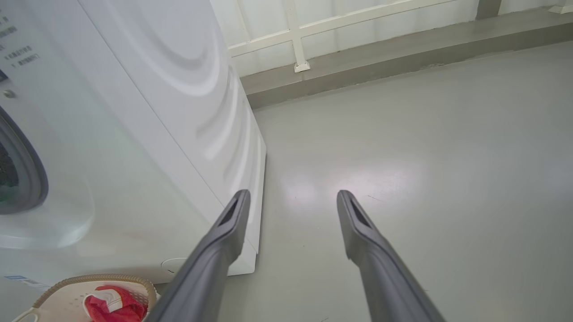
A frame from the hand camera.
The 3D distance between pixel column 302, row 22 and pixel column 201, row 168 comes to 92.4 cm.
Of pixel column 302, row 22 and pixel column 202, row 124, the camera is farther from pixel column 302, row 22.
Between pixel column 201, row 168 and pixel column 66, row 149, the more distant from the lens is pixel column 201, row 168.
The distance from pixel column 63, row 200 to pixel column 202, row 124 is 22.2 cm.
